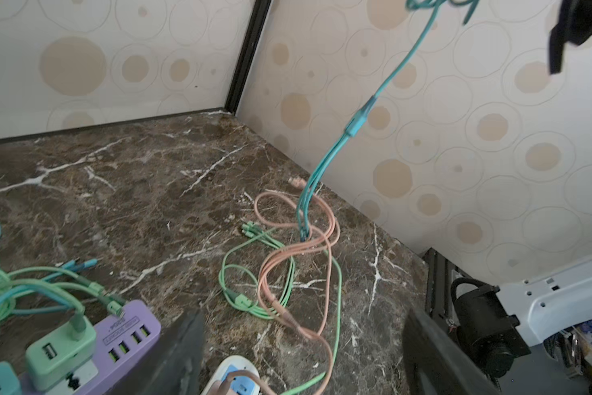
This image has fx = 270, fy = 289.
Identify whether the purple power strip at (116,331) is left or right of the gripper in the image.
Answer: left
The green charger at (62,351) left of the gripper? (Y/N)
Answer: Y
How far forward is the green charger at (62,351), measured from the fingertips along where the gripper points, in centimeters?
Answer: 7.3 cm
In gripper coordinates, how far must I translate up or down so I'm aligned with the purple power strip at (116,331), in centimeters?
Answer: down 17.7 cm
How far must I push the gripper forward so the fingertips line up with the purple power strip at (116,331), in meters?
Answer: 0.120 m
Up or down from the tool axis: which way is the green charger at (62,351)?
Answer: down
